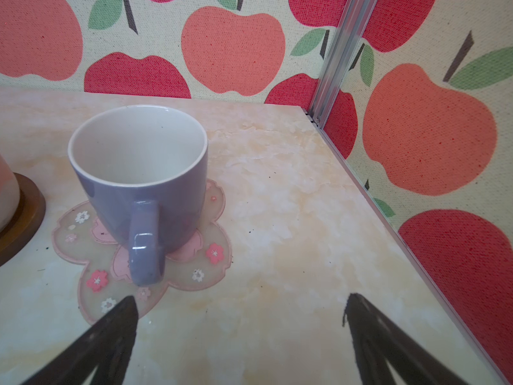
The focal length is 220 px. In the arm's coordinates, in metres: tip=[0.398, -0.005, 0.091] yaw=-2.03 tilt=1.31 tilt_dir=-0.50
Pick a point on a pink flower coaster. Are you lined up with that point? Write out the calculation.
Pink flower coaster: pixel (214, 263)
Where the gripper would land, going straight down: (223, 356)
Gap right in the image ≈ -0.013 m
Gap up in the image ≈ 0.062 m
Image right, in the arm's axes = (cos(yaw), sin(yaw)) = (cos(-2.03), sin(-2.03)) = (-0.443, -0.896)
Image up, in the arm's axes = (-sin(yaw), cos(yaw)) = (0.896, -0.443)
Move = gap right × image right + gap up × image up = -0.013 × (-0.443, -0.896) + 0.062 × (0.896, -0.443) = (0.061, -0.016) m
Target = tip + move = (0.398, -0.005) + (0.061, -0.016) = (0.459, -0.021) m
Distance to move = √(0.061² + (-0.016)²) = 0.063 m
Lined up (within 0.02 m)? 0.063 ≥ 0.02, so no
